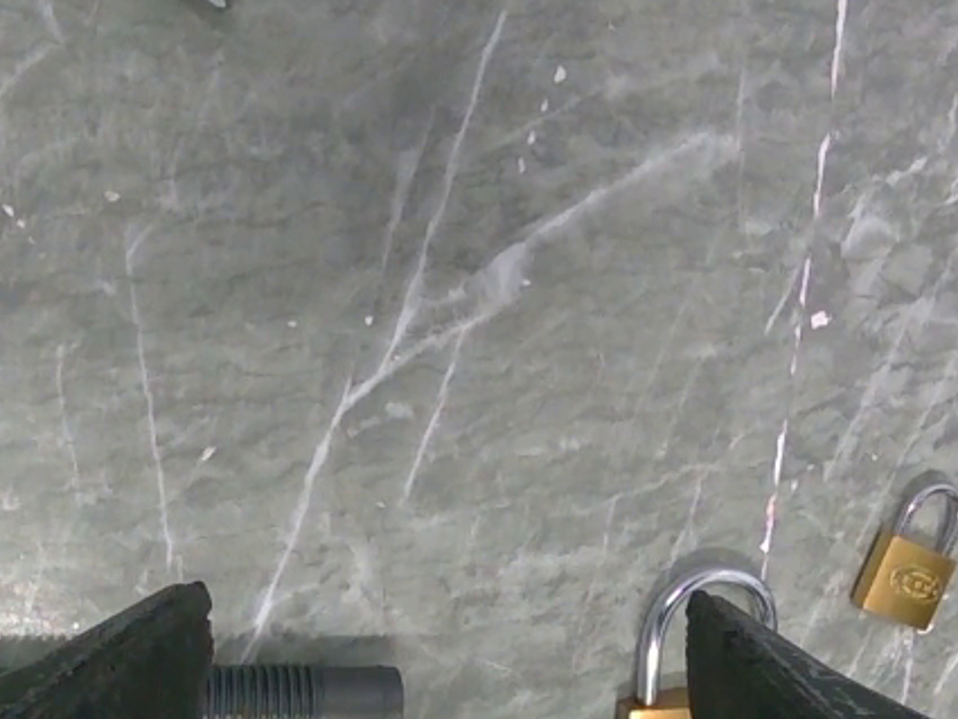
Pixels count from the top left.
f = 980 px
What's the z-distance of the padlock at (907,569) from the camera?
A) 56.9 cm B) 37.7 cm C) 85.7 cm D) 25.0 cm
=> B
how big is the padlock at (907,569) lengthwise
A) 12.8 cm B) 5.9 cm
=> B
